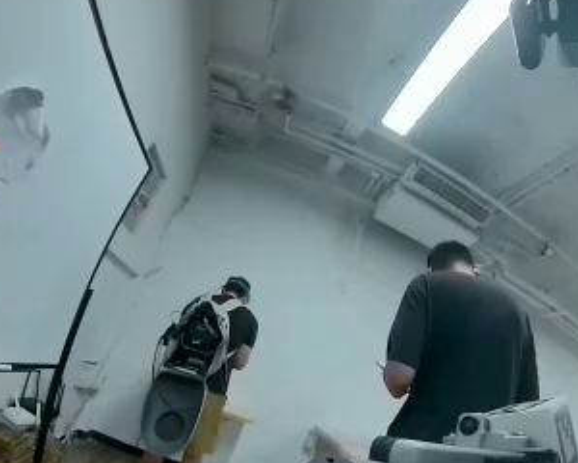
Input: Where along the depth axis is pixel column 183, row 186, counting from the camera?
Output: 282 cm
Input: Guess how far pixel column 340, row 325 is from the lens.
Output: 261 cm
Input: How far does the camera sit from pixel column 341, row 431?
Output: 219 cm
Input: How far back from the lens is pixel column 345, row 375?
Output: 242 cm
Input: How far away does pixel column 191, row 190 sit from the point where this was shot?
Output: 289 cm
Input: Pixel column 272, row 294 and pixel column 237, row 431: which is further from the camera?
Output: Pixel column 272, row 294
